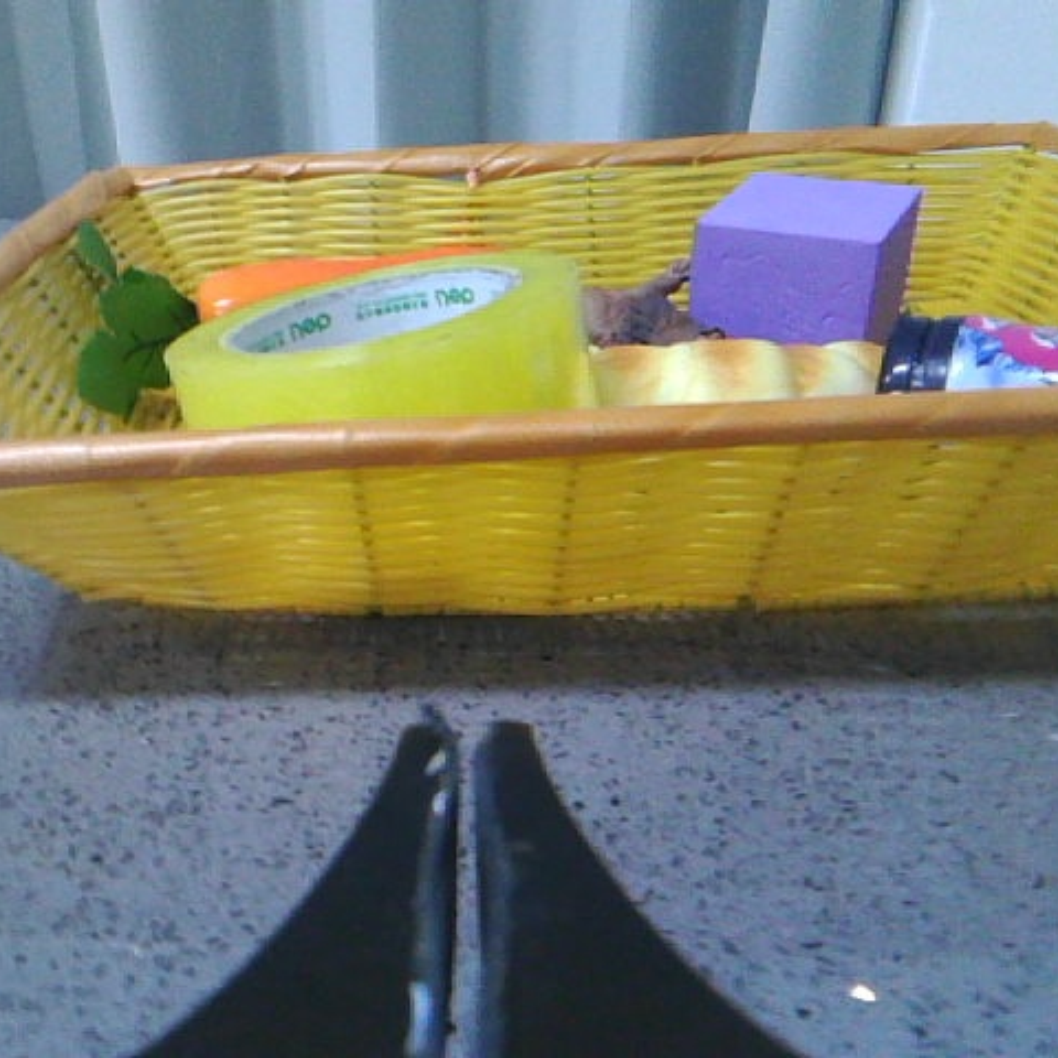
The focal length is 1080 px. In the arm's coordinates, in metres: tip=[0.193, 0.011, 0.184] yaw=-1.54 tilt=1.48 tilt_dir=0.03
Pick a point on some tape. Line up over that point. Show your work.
Tape: at (382, 342)
Going straight down, the gripper lands: below the image
Error right in the image ≈ -0.014 m
Error up in the image ≈ 0.149 m
Image right, in the arm's axes = (cos(yaw), sin(yaw)) = (cos(-1.54), sin(-1.54)) = (0.031, -1.000)
Image up, in the arm's axes = (-sin(yaw), cos(yaw)) = (1.000, 0.031)
Move = error right * image right + error up * image up = -0.014 * (0.031, -1.000) + 0.149 * (1.000, 0.031) = (0.149, 0.019) m
Target = tip + move = (0.193, 0.011) + (0.149, 0.019) = (0.342, 0.030) m
Length of the move = sqrt(0.149^2 + 0.019^2) = 0.150 m
Lined up already (within 0.02 m)? 0.150 >= 0.02, so no
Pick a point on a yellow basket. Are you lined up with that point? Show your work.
Yellow basket: at (406, 516)
Going straight down, the gripper lands: below the image
Error right in the image ≈ -0.011 m
Error up in the image ≈ 0.115 m
Image right, in the arm's axes = (cos(yaw), sin(yaw)) = (cos(-1.54), sin(-1.54)) = (0.031, -1.000)
Image up, in the arm's axes = (-sin(yaw), cos(yaw)) = (1.000, 0.031)
Move = error right * image right + error up * image up = -0.011 * (0.031, -1.000) + 0.115 * (1.000, 0.031) = (0.115, 0.015) m
Target = tip + move = (0.193, 0.011) + (0.115, 0.015) = (0.308, 0.026) m
Length of the move = sqrt(0.115^2 + 0.015^2) = 0.116 m
Lined up (within 0.02 m)? 0.116 >= 0.02, so no
